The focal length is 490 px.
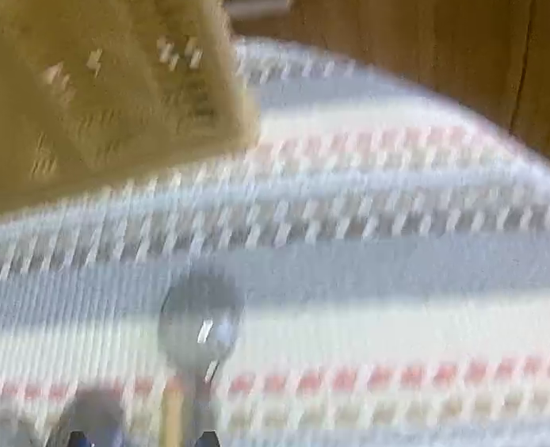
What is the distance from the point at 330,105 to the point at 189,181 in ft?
0.298

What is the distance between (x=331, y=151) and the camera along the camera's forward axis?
0.244 metres

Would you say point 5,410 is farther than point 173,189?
No

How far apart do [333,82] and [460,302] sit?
151 millimetres

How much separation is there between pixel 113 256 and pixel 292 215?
3.33 inches

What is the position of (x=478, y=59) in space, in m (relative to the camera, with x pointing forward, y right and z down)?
(0.416, 0.197, -0.159)

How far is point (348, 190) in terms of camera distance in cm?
22.7

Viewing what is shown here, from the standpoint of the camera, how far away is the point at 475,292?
0.188 metres

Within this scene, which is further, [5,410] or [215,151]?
[215,151]

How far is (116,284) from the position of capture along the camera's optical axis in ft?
0.682

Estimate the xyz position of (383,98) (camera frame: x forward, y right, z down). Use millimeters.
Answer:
(267, 64, -71)

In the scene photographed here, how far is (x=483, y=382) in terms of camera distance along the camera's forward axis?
0.165 meters

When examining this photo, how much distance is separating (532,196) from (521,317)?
6.8cm

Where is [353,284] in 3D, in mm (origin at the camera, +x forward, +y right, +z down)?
(195, 32, 23)

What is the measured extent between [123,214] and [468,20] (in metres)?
0.343

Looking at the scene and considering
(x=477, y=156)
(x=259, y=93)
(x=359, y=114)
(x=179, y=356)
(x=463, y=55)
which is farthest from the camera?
(x=463, y=55)

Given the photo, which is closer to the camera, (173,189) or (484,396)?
(484,396)

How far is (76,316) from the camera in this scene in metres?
0.200

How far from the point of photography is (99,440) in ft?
0.533

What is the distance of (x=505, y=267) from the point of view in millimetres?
194

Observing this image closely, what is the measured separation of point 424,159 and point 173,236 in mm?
129

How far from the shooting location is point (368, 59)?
40.6cm

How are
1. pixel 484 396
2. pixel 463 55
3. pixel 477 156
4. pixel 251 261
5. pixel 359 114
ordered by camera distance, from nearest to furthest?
pixel 484 396
pixel 251 261
pixel 477 156
pixel 359 114
pixel 463 55
